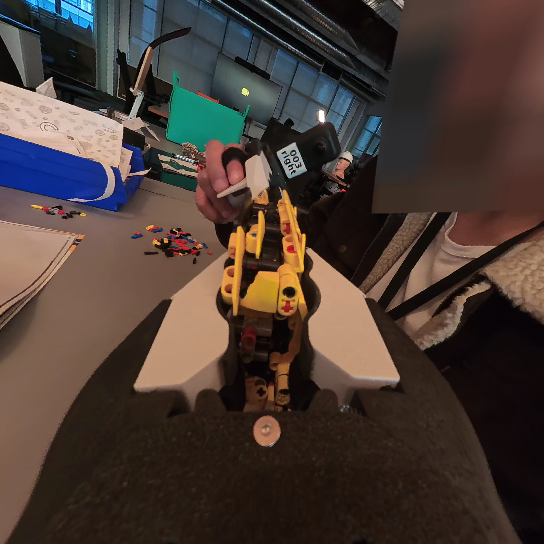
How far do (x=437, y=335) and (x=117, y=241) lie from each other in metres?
0.523

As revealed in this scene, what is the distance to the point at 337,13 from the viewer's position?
4056mm

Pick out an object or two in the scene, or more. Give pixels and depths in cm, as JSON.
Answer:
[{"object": "grey table", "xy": [103, 294], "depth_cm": 33.1}, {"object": "smaller group", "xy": [55, 210], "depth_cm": 43.2}, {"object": "blue bin", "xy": [59, 176], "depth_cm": 44.5}, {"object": "open instruction booklet", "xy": [29, 265], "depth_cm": 32.4}]

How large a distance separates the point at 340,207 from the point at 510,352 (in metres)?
0.309

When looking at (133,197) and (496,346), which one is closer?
(496,346)

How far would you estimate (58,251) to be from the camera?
363 mm

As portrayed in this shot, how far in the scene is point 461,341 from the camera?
9.20 inches

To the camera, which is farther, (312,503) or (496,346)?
(496,346)

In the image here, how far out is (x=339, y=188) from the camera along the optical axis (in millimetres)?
3697

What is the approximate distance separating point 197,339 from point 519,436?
0.893 feet

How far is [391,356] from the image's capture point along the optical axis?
0.230 feet

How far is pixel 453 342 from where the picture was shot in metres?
0.238

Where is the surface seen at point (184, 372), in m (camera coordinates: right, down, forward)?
(-0.025, 0.029, 0.065)

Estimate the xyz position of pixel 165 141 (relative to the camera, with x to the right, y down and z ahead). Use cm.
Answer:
(-58.4, -71.4, 124.9)

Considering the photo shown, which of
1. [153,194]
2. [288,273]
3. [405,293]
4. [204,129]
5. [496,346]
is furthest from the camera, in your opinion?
[204,129]

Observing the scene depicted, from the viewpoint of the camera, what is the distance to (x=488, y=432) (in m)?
0.199

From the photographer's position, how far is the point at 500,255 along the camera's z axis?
0.239 meters

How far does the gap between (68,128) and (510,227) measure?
2.616ft
